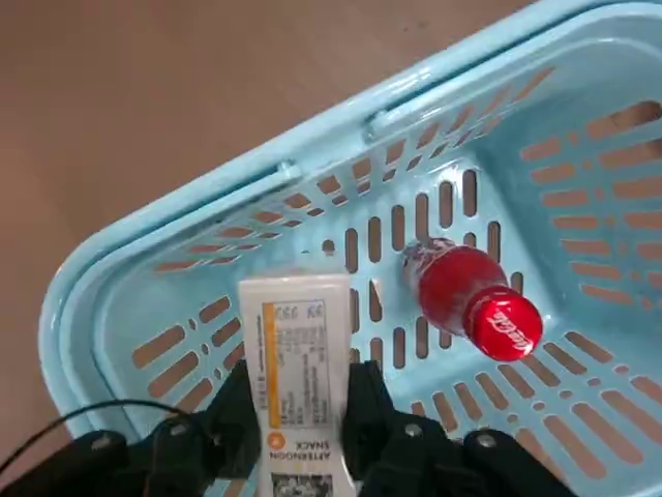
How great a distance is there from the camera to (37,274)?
36.4 cm

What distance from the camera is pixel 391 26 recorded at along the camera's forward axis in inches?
12.79

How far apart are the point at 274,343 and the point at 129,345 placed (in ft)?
0.41

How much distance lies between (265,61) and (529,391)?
0.33 metres

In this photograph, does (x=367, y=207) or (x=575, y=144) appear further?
(x=367, y=207)

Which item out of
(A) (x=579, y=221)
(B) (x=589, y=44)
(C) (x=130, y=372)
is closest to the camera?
(B) (x=589, y=44)

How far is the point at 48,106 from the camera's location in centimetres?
34.7

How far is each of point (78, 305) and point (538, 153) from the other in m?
0.29

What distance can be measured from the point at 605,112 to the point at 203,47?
300 millimetres

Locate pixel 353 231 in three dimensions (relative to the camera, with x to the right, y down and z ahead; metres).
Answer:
(0.016, -0.018, 0.341)

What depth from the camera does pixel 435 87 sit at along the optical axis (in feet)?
0.51

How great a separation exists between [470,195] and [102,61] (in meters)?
0.33

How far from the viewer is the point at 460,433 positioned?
27.1 centimetres

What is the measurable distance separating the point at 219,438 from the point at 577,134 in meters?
0.25

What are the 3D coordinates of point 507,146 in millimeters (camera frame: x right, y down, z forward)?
(133, -82, 306)

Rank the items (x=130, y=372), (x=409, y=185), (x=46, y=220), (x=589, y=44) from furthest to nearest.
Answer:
(x=46, y=220) > (x=409, y=185) > (x=130, y=372) > (x=589, y=44)

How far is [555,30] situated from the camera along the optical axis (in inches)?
5.98

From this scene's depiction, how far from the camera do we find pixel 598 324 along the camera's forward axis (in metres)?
0.30

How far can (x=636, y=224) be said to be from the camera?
0.744 feet

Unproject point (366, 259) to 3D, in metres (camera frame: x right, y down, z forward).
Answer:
(0.028, 0.006, 0.343)

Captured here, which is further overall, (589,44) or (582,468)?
(582,468)

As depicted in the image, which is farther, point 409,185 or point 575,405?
point 409,185

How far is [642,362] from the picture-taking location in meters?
0.25
